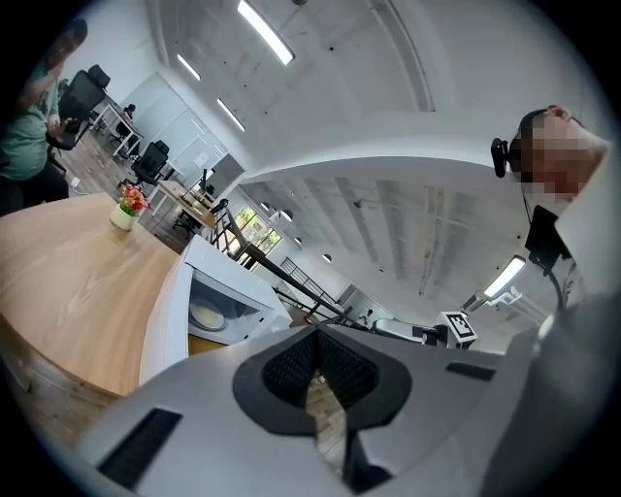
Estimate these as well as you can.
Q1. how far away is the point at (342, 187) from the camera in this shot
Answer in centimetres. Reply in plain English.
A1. Looking through the camera, the point at (342, 187) is about 349cm away.

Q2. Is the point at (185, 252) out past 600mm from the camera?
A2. No

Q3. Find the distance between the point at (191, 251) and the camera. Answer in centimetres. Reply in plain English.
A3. From the lens, the point at (191, 251) is about 35cm away.

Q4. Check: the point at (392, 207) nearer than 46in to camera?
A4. No

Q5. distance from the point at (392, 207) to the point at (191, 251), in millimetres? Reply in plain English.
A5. The distance separating the point at (392, 207) and the point at (191, 251) is roughly 3354mm.

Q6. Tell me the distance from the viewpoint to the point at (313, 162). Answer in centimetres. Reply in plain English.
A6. In camera coordinates, the point at (313, 162) has a depth of 148cm.

